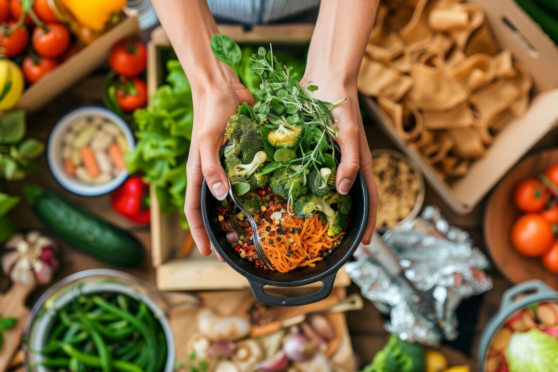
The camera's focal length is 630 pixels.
The fresh herb sprig @ (293, 112) vs the cucumber @ (84, 230): is the first one nearer the camera? Return JSON.
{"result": true}
Estimate how far from the lens the green leafy garnish @ (166, 139) is. (Unit: inches) Return JSON.
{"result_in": 34.4}
Distance of pixel (385, 181) from the lens (inches)? Return JSON.
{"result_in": 37.0}
